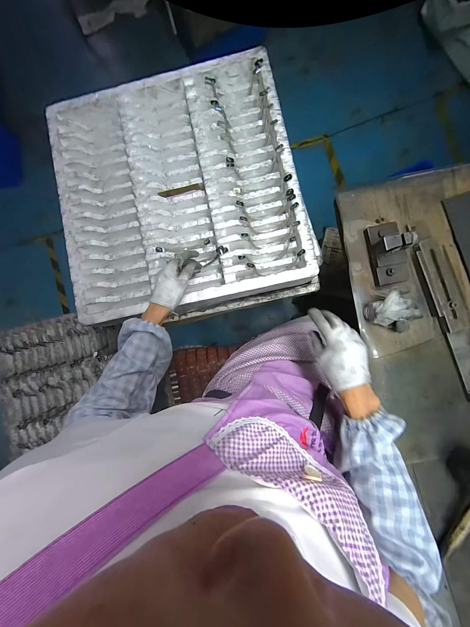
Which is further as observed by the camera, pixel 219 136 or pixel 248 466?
pixel 219 136

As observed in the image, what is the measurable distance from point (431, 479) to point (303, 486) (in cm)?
48.7

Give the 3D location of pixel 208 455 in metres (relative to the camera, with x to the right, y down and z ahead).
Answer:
(-0.026, 0.138, 0.217)

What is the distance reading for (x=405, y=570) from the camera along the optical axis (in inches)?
10.77

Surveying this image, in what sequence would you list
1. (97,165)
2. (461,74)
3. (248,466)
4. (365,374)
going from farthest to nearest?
(461,74), (97,165), (365,374), (248,466)

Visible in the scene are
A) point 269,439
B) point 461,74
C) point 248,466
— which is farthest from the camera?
point 461,74

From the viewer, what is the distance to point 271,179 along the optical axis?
20.84 inches

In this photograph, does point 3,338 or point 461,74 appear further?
point 461,74

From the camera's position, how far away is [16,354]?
33.01 inches

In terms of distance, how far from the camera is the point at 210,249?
52.4 centimetres

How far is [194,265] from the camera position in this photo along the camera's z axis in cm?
47.7

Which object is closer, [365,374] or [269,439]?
[269,439]

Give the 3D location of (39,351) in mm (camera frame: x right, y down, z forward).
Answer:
(-733, 141, 838)

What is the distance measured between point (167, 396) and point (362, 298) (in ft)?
1.947

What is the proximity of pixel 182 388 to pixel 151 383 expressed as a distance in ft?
0.694

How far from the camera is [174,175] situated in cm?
54.8

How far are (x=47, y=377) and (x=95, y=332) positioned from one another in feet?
0.720

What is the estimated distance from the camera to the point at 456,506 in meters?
0.457

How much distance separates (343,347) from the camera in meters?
0.360

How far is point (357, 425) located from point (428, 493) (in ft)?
1.146

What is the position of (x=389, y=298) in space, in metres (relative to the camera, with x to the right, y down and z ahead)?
(0.308, -0.030, 0.446)

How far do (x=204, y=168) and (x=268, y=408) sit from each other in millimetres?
519

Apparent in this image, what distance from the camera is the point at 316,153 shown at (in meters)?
1.412
